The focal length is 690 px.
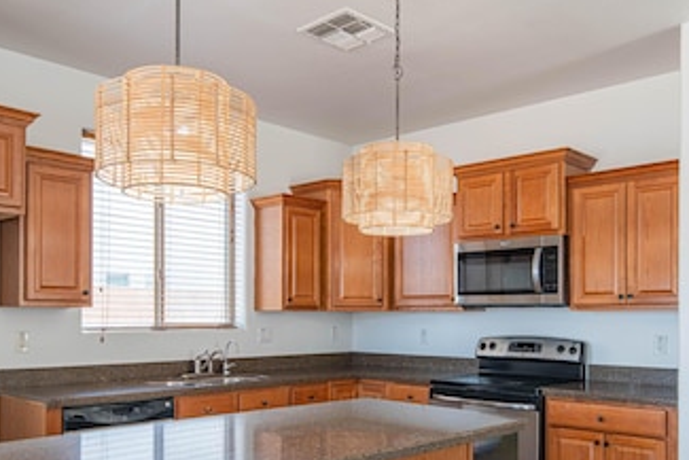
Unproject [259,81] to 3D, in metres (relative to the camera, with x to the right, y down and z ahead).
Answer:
(-0.52, -0.90, 4.39)

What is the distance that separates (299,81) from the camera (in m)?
4.39

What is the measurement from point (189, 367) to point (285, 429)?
2330mm

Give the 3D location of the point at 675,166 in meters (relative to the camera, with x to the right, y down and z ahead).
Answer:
(1.81, -0.34, 3.77)

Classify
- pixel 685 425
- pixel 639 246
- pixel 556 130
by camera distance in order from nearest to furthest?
1. pixel 685 425
2. pixel 639 246
3. pixel 556 130

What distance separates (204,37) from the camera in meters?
3.76

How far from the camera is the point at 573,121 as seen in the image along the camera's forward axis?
4643mm

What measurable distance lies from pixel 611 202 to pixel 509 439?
1.51 meters

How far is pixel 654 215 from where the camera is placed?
384cm

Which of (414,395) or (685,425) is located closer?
(685,425)

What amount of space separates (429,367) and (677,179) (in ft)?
7.54

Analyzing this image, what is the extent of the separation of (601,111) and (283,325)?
2728 millimetres

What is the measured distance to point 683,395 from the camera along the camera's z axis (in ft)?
10.8

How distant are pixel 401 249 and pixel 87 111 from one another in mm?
2294

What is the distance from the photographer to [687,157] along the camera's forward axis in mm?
3416

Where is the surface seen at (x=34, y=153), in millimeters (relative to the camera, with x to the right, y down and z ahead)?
(-1617, -386, 3727)

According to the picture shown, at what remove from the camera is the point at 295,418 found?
2702 millimetres

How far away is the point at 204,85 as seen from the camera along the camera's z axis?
1965mm

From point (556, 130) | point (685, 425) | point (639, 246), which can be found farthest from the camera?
point (556, 130)

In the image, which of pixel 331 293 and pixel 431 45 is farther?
pixel 331 293

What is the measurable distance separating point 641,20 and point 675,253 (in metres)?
1.23

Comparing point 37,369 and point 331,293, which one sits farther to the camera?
point 331,293

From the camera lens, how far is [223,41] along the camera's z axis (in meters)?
3.80
